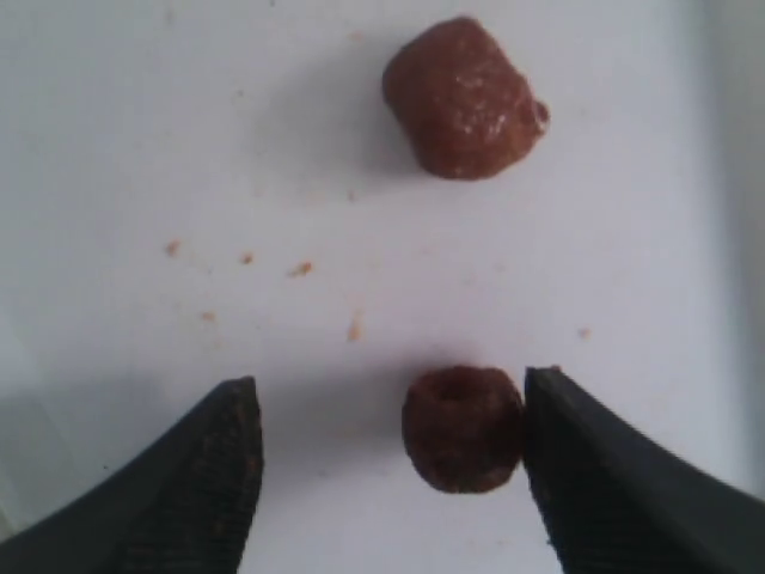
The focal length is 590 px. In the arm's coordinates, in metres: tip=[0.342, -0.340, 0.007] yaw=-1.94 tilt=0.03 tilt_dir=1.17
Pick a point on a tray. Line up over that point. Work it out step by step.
Tray: at (299, 269)
Spot straight below the gripper: (389, 370)
Offset right in the picture ≈ -0.020 m
Offset up in the picture ≈ 0.024 m
Picture right, in the arm's axes = (cos(yaw), sin(yaw)) = (cos(-1.94), sin(-1.94)) = (-0.361, -0.933)
Picture up, in the arm's axes = (-sin(yaw), cos(yaw)) = (0.933, -0.361)
Move = offset right · picture right + offset up · picture up = -0.020 · (-0.361, -0.933) + 0.024 · (0.933, -0.361) = (0.030, 0.010) m
New position = tip + move = (0.342, -0.340) + (0.030, 0.010) = (0.372, -0.330) m
Length of the move = √(0.030² + 0.010²) = 0.032 m
Lined up before the move (within 0.02 m)? 0.032 ≥ 0.02, so no
